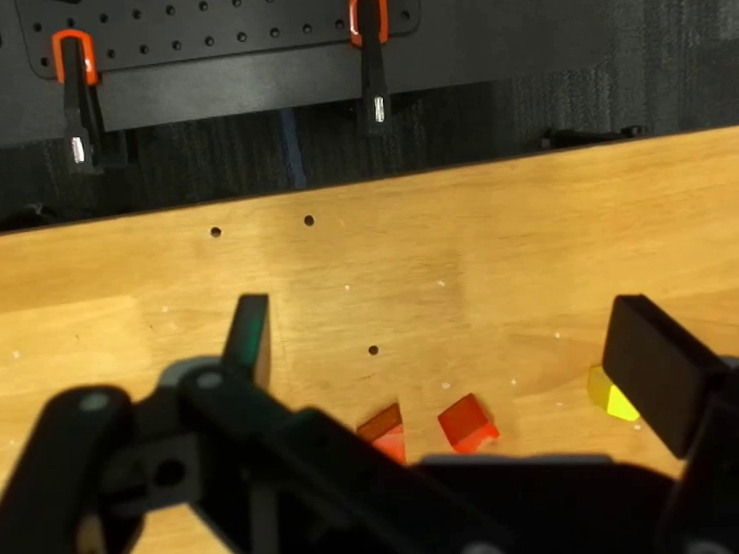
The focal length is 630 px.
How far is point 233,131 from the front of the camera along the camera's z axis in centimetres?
140.5

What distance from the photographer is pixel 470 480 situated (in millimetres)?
94

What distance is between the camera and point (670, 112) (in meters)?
1.478

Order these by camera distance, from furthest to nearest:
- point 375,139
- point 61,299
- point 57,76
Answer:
point 375,139, point 61,299, point 57,76

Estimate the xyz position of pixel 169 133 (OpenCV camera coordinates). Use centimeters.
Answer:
(-45.2, -32.6, 139.2)

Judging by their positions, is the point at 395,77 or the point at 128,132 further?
the point at 128,132

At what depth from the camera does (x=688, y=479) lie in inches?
3.45

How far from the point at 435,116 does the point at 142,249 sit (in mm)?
1014

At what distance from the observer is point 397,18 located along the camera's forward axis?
1.665 feet

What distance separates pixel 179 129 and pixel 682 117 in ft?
3.775

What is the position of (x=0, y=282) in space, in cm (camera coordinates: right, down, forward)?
(-33.0, 0.5, 54.3)

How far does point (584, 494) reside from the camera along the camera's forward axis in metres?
0.093

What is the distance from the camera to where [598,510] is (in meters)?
0.090

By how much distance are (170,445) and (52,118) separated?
48.7cm

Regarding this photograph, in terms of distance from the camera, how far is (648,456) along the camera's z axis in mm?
633

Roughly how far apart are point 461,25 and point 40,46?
341mm

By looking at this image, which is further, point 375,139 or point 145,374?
point 375,139
